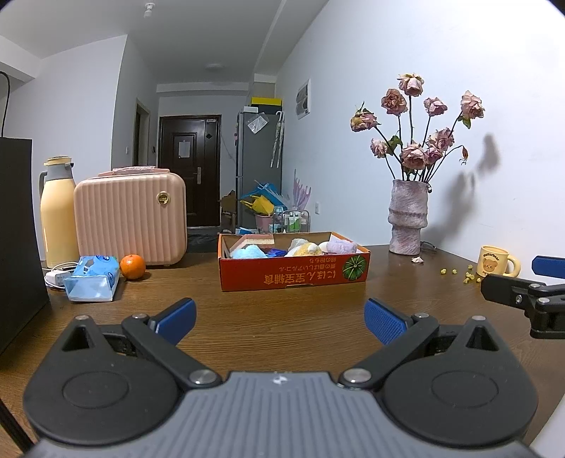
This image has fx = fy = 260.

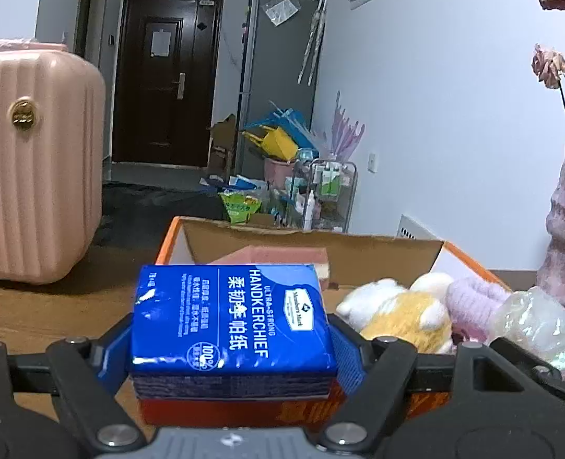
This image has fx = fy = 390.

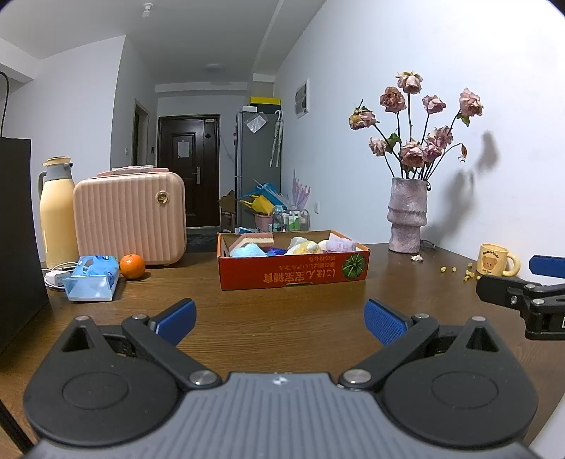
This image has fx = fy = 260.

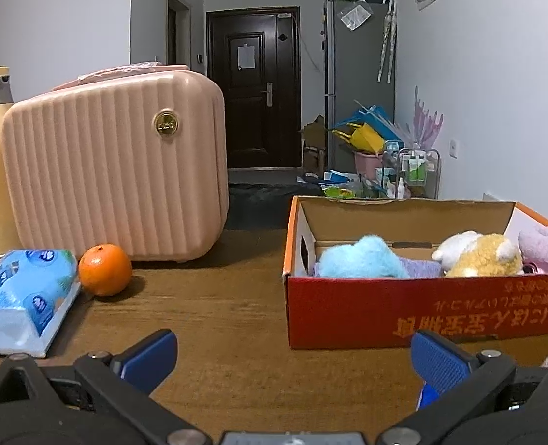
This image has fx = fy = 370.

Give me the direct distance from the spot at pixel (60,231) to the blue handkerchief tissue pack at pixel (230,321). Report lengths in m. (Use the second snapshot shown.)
Best guess: 0.268 metres.
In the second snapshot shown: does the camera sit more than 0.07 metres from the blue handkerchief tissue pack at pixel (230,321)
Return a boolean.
true
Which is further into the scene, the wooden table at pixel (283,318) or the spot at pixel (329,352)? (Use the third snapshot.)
The wooden table at pixel (283,318).
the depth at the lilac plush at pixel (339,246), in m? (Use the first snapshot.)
The lilac plush at pixel (339,246) sits about 0.599 metres away.
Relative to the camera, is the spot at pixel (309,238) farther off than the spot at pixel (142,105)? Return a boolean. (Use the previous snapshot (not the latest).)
false
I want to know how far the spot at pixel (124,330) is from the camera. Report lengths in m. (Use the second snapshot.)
It's 0.122 metres away.
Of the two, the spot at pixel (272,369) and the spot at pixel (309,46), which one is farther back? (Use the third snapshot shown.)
The spot at pixel (309,46) lies farther out.
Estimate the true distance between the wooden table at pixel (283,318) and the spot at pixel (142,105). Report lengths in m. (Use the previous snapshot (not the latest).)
4.093 metres or so.
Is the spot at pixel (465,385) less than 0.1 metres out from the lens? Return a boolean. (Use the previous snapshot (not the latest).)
true
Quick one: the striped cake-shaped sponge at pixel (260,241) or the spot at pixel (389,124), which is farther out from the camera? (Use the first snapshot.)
That's the spot at pixel (389,124).
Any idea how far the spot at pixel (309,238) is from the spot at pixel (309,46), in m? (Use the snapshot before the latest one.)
2.273 metres or so.
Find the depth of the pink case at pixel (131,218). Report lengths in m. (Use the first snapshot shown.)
I'd estimate 0.573 metres.
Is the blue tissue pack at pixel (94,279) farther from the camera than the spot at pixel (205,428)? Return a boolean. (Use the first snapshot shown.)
true
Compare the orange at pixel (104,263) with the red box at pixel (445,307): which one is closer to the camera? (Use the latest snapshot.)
Pretty sure it's the red box.
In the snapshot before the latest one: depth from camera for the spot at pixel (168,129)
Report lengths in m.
Depth: 4.335 metres.
